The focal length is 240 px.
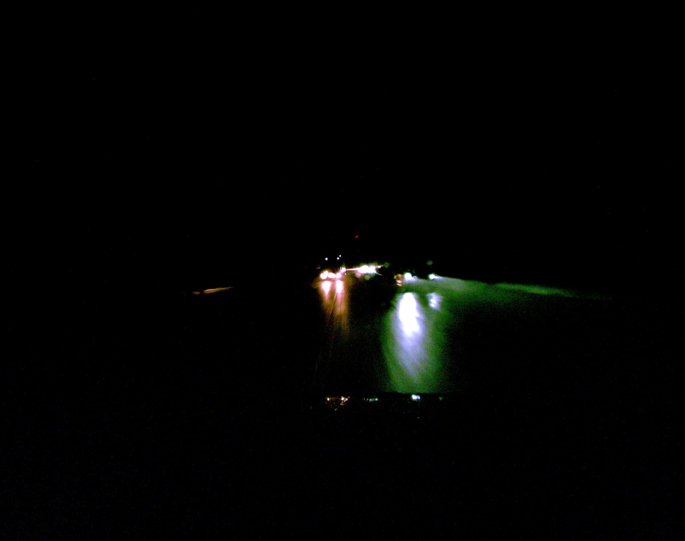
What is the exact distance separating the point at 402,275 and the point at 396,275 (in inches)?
23.0

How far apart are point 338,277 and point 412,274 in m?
18.8

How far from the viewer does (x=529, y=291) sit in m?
10.7

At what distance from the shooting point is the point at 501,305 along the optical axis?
33.9 ft

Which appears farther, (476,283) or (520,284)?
(476,283)

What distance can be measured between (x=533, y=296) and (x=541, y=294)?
0.43 metres

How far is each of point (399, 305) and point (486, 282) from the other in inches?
263

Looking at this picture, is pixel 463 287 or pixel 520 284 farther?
pixel 463 287

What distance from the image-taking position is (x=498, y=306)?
32.7 feet

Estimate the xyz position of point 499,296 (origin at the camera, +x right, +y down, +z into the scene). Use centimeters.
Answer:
(820, 124, 1271)

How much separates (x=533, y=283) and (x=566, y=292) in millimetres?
1709

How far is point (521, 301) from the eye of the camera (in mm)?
11039

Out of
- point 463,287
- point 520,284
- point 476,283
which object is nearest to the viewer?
point 520,284

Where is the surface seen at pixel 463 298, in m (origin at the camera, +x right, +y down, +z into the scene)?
(6.20, 1.33, 12.50)

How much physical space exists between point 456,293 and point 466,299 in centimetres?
314

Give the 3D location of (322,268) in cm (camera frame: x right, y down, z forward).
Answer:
(-473, -105, 5229)

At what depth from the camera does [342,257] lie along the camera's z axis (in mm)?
41445

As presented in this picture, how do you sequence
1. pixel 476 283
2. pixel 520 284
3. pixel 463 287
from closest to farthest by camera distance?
pixel 520 284, pixel 476 283, pixel 463 287

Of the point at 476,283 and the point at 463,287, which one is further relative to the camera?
the point at 463,287

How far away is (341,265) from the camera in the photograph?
38.0 meters

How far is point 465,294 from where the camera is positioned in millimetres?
14615

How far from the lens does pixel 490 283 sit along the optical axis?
13.7 m

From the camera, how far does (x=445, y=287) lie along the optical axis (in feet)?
64.4
